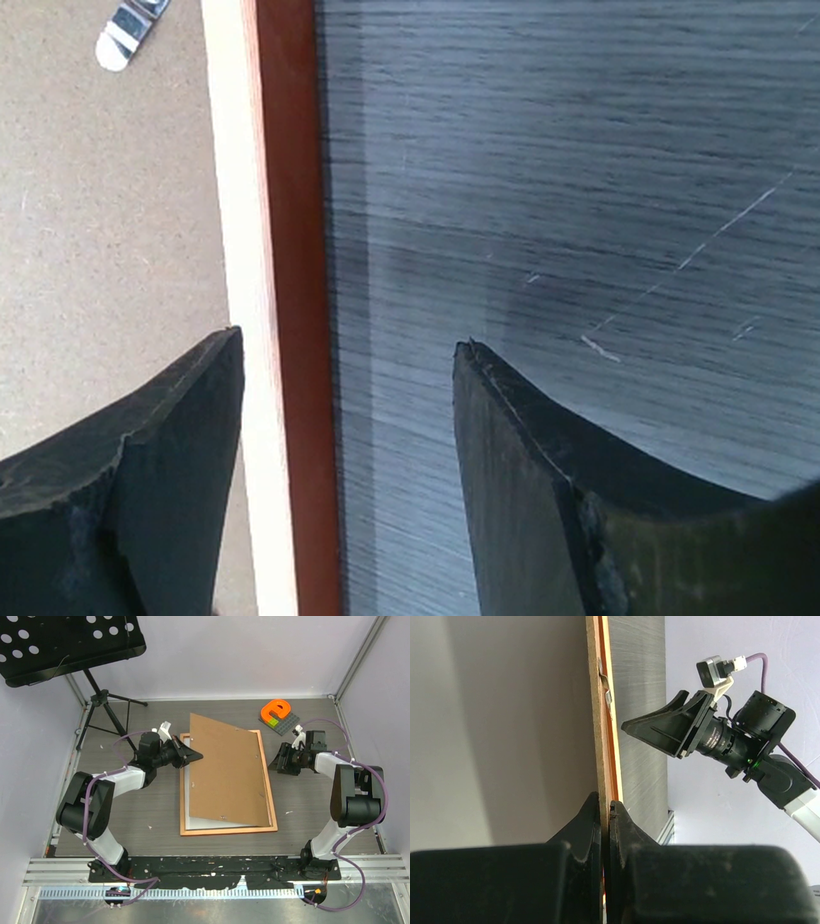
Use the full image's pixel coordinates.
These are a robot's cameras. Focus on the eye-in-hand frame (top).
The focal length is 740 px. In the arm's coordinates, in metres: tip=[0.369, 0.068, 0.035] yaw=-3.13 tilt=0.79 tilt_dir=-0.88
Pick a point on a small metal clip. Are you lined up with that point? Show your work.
Small metal clip: at (137, 19)
Going straight down, the gripper lands at: (398, 316)
Error right in the image: about -0.068 m
Error up in the image: about 0.066 m
Image right, in the arm's axes = (cos(yaw), sin(yaw)) = (cos(-3.13), sin(-3.13)) = (-1.000, -0.012)
Image up, in the arm's axes = (-sin(yaw), cos(yaw)) = (0.012, -1.000)
Move = error right * image right + error up * image up = -0.068 * (-1.000, -0.012) + 0.066 * (0.012, -1.000) = (0.069, -0.065) m
Goal = tip + move = (0.369, 0.068) + (0.069, -0.065) = (0.438, 0.003) m
Distance to move = sqrt(0.069^2 + (-0.065)^2) = 0.095 m
Lined up (within 0.02 m)? 0.095 >= 0.02, so no
